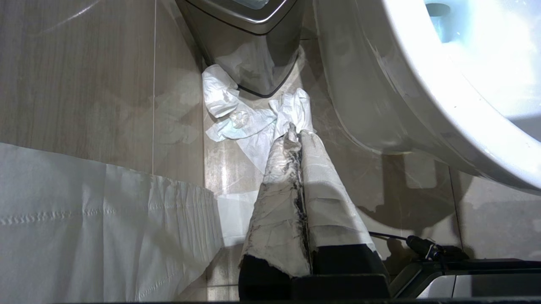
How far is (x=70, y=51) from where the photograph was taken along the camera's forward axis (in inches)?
9.10

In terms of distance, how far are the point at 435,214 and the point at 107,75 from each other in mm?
695

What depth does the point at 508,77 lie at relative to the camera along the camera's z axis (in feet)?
1.364

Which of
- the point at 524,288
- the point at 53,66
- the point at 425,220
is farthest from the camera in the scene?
the point at 425,220

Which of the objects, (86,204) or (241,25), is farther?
(241,25)

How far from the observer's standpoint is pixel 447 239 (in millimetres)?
627

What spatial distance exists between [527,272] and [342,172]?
35.6cm

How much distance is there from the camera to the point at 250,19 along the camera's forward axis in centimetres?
42.7

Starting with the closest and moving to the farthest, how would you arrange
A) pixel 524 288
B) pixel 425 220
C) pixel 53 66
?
pixel 53 66 → pixel 524 288 → pixel 425 220

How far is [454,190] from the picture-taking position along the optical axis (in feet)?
2.140

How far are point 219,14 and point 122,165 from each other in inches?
11.65

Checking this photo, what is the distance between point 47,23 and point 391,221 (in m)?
0.671

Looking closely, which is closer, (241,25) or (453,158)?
(453,158)

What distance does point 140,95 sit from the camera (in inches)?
13.67

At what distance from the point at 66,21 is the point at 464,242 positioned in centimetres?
79.6

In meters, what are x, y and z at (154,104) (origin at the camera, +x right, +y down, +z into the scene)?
(-0.165, -0.073, 0.387)

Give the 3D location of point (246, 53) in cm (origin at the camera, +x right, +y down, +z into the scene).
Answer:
(-4.8, -19.5, 52.3)

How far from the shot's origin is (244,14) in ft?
1.412

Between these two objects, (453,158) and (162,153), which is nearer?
(453,158)

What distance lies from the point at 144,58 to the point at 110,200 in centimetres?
19.6

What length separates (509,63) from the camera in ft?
1.380

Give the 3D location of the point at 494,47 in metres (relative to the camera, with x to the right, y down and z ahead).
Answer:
(0.355, -0.173, 0.433)

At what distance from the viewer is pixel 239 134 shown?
666 millimetres
